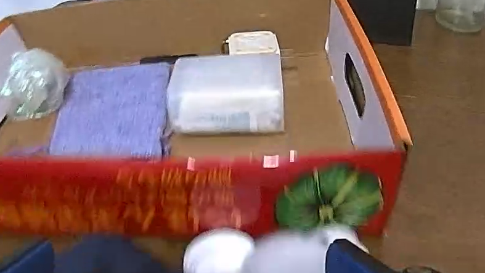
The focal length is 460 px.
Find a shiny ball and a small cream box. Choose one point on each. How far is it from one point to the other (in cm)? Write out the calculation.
Shiny ball: pixel (34, 77), depth ≈ 37.9 cm
Small cream box: pixel (256, 43), depth ≈ 38.3 cm
Offset across the image ≈ 19.3 cm
Depth offset = 38.3 - 37.9 = 0.4 cm
Distance = √(offset across the image² + depth offset²) = √(19.3² + 0.4²) = 19.3 cm
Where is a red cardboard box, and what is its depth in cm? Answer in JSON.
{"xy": [129, 197], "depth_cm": 24.5}
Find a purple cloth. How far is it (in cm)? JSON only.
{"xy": [114, 117], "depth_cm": 36.6}
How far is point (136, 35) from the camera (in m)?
0.433
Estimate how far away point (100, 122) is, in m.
0.363
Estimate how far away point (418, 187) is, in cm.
27.8
